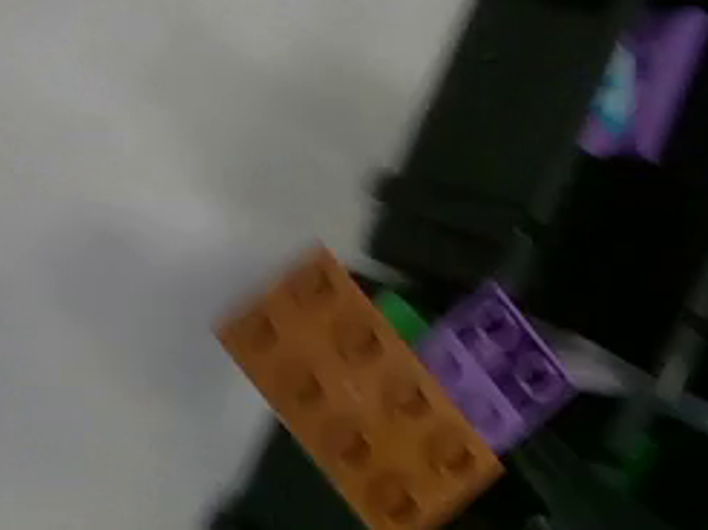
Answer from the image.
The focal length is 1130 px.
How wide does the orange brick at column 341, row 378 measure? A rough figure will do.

I'd say 30mm.

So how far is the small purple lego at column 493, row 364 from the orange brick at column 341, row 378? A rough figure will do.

The distance is about 52mm.

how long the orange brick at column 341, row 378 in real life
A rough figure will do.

62mm or so.

